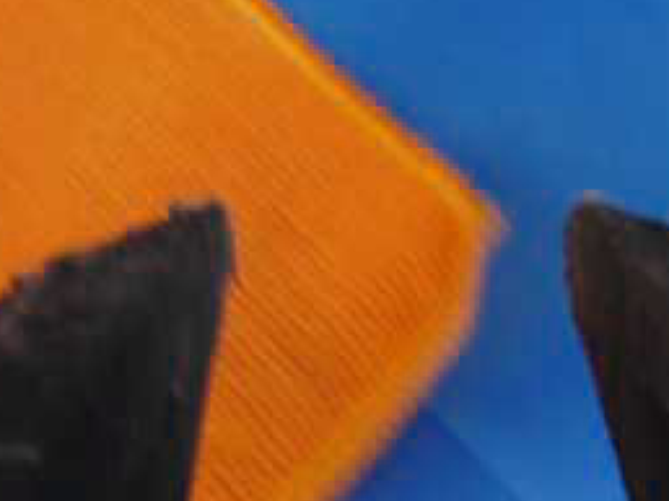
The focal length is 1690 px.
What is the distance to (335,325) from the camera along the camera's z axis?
266 millimetres

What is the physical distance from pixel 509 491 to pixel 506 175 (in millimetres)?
51

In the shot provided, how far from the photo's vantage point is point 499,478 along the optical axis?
262 mm

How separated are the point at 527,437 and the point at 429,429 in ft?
0.050

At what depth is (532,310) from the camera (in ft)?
0.880

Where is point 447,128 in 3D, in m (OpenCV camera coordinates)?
(0.019, -0.020, 0.276)

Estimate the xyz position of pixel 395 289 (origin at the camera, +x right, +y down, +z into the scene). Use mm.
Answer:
(10, 6, 268)

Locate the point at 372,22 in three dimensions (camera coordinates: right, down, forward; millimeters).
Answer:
(6, -39, 283)

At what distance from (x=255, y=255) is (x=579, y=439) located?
0.058 meters

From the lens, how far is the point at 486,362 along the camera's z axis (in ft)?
0.872

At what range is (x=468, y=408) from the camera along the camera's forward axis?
10.40 inches

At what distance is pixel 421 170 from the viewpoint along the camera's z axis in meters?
0.274

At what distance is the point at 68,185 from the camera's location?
10.82 inches

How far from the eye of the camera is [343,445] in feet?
0.859

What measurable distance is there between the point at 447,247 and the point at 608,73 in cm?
4.1

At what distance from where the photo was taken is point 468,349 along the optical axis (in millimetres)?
266
